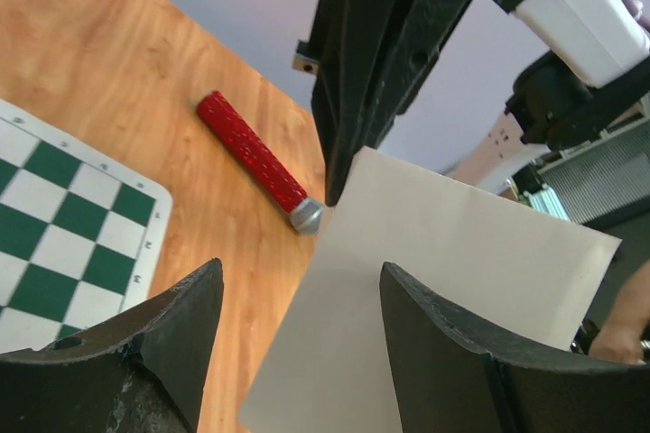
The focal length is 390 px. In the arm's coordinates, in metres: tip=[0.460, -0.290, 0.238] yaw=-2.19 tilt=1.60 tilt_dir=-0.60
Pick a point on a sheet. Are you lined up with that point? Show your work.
Sheet: pixel (457, 262)
Spot straight below the gripper: (93, 397)
Offset right in the picture ~ 0.041 m
Offset up in the picture ~ 0.000 m
Picture right, in the arm's axes = (cos(yaw), sin(yaw)) = (cos(-2.19), sin(-2.19)) = (-0.580, -0.814)
Picture up, in the arm's axes = (-sin(yaw), cos(yaw)) = (0.814, -0.580)
Move = offset right * picture right + offset up * picture up = 0.041 * (-0.580, -0.814) + 0.000 * (0.814, -0.580) = (-0.024, -0.033) m
New position = tip + move = (0.460, -0.290) + (-0.024, -0.033) = (0.436, -0.323) m
Length of the move = sqrt((-0.024)**2 + (-0.033)**2) = 0.041 m
Lined up (within 0.02 m)? 0.041 >= 0.02, so no
